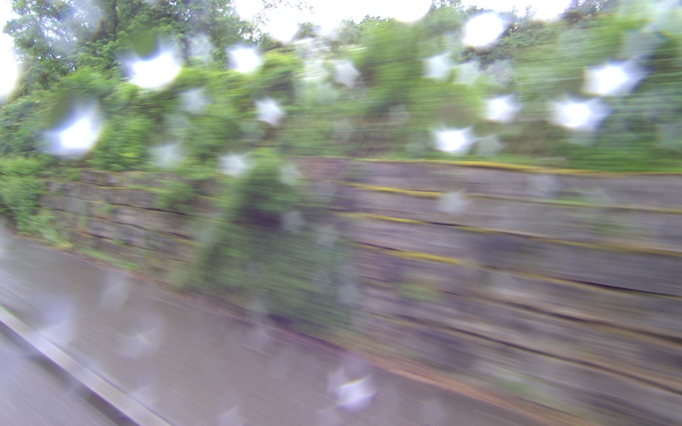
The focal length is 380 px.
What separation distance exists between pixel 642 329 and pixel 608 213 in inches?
38.6

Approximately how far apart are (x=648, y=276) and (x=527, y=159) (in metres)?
2.23

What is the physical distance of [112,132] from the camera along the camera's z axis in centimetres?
947

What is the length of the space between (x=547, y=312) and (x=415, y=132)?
2.66 metres

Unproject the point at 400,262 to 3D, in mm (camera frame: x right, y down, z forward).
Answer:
(674, 540, 4300)

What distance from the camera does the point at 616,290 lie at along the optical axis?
3.45m

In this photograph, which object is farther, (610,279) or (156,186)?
(156,186)

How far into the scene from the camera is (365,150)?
561 cm

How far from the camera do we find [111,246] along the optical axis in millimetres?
7425

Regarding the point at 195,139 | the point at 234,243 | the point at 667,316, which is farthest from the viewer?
the point at 195,139

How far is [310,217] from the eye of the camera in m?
4.92

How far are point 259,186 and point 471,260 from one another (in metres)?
2.63

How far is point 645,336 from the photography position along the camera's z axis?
3.17 metres

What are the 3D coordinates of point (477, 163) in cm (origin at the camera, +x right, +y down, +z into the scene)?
(169, -59, 472)

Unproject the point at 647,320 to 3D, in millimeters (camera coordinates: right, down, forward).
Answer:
(2545, 858, 3167)

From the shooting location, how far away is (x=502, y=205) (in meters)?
3.99

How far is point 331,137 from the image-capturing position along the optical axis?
5.98 m

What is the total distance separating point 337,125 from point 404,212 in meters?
2.26

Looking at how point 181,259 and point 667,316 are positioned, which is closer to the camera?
point 667,316

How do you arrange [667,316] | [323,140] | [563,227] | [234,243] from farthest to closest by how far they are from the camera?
[323,140] > [234,243] > [563,227] > [667,316]

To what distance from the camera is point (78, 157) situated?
10558mm

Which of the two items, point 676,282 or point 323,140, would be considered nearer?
point 676,282

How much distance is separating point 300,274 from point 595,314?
299cm
